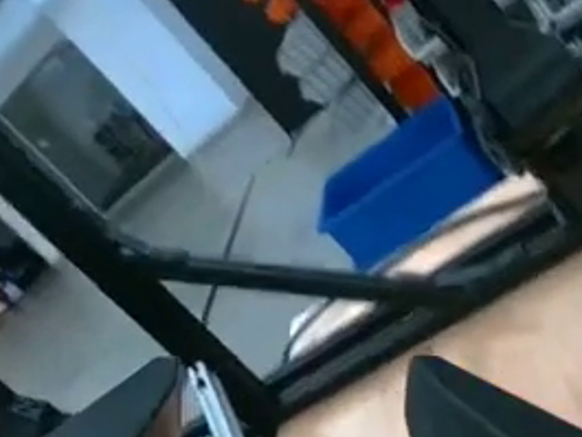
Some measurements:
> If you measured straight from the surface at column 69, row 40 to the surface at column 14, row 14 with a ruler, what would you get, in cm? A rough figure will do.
42 centimeters
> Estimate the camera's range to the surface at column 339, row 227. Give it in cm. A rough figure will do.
228 centimeters
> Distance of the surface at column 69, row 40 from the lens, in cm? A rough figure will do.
506 centimeters
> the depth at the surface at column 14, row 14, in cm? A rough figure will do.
494 centimeters
